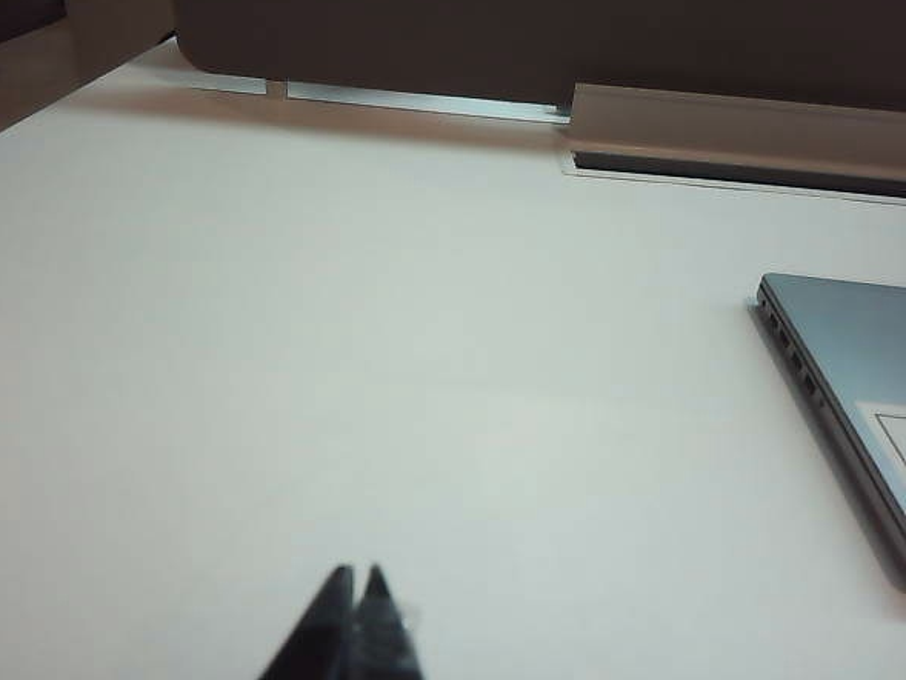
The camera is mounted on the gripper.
From the hand's current position, the laptop at (839,333) is to the right.
The approach-axis offset between the TCP and the laptop at (839,333) is 27.5 cm.
